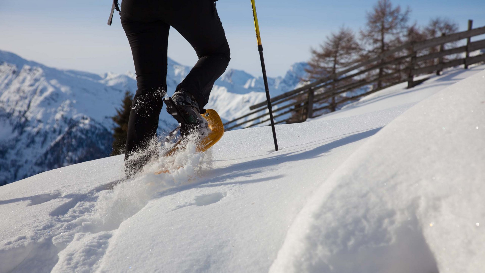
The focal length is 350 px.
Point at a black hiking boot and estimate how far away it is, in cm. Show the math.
Location: (186, 113)
Edge pixels: (173, 93), (202, 137)
Apparent span = sqrt((202 - 173)**2 + (137 - 93)**2) = 53 px
Physical span ~ 23.1 cm
Distance from the camera = focal length * physical span / apparent span = 350 * 23.1 / 53 = 152.5 cm
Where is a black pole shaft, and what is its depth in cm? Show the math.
Location: (267, 93)
Edge pixels: (259, 44), (277, 149)
Apparent span = sqrt((277 - 259)**2 + (149 - 44)**2) = 107 px
Physical span ~ 63.7 cm
Distance from the camera = focal length * physical span / apparent span = 350 * 63.7 / 107 = 208.4 cm
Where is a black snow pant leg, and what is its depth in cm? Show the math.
Location: (148, 88)
Edge pixels: (139, 170), (151, 23)
Apparent span = sqrt((151 - 139)**2 + (170 - 23)**2) = 147 px
Physical span ~ 67.2 cm
Distance from the camera = focal length * physical span / apparent span = 350 * 67.2 / 147 = 160.0 cm
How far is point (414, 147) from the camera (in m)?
0.904
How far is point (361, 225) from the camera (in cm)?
83.4
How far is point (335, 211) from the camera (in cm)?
86.7
